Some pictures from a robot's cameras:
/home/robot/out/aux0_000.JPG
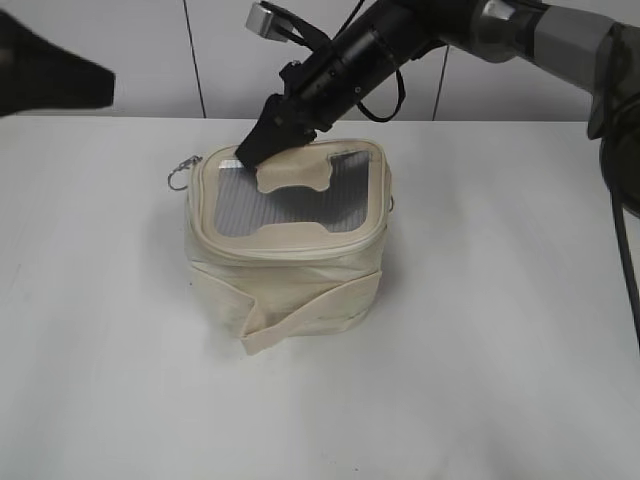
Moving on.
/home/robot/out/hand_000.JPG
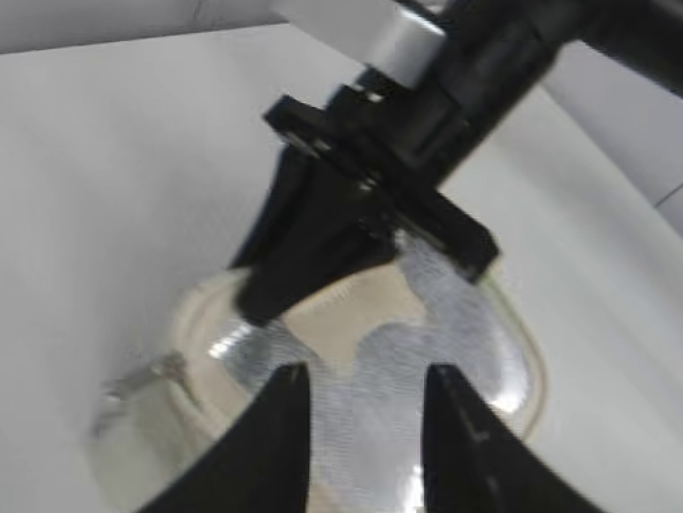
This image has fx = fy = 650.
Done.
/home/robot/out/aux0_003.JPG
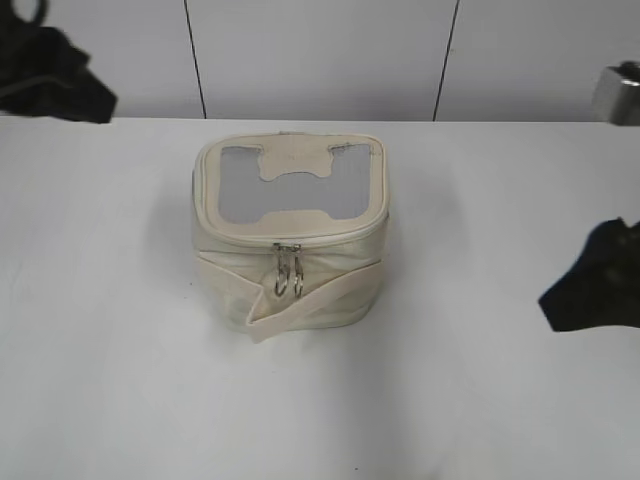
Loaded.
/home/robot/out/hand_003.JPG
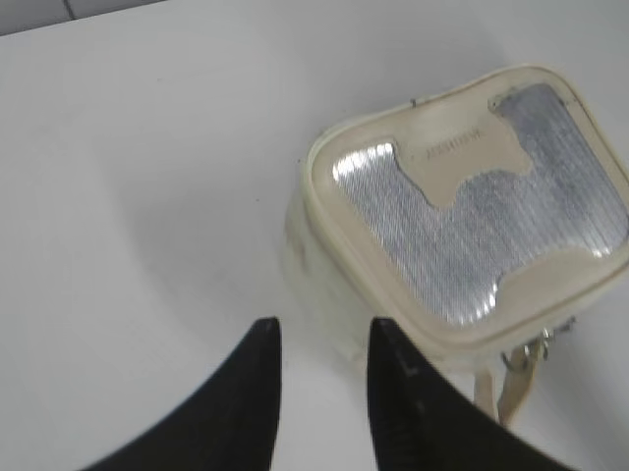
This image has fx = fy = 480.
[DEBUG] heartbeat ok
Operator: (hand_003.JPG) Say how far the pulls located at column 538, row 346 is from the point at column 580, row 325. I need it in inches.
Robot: About 1.8 inches.
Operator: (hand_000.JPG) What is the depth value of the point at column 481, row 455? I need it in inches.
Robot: About 3.4 inches.
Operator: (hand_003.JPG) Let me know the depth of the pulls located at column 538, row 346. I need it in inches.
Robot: About 14.2 inches.
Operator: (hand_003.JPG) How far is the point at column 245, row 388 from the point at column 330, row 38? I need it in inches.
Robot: About 16.1 inches.
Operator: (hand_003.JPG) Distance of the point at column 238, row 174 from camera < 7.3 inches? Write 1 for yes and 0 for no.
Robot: 0
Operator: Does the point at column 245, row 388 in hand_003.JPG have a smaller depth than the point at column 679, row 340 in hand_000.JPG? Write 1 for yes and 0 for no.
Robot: 1
